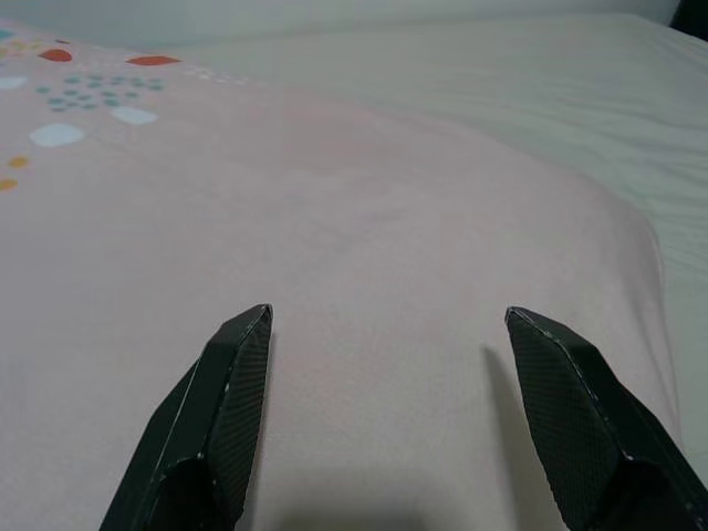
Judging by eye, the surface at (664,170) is 51.9 cm from the camera.
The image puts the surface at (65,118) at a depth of 21.6 cm.
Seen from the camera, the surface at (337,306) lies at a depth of 14.2 cm.
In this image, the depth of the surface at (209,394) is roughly 7.4 cm.
